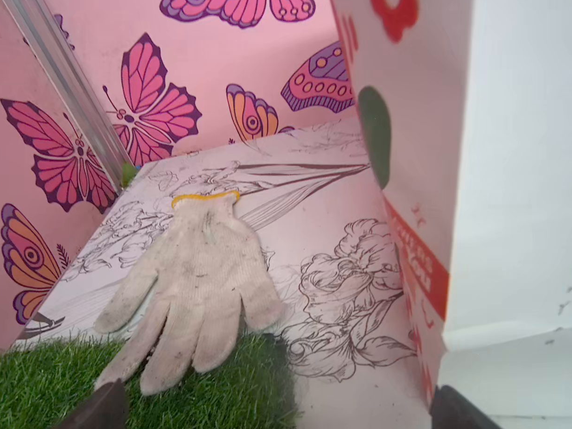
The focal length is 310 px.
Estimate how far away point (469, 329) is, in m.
0.118
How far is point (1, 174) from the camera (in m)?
0.357
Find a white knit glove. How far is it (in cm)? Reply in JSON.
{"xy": [204, 262], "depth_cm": 27.9}
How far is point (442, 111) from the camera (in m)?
0.080
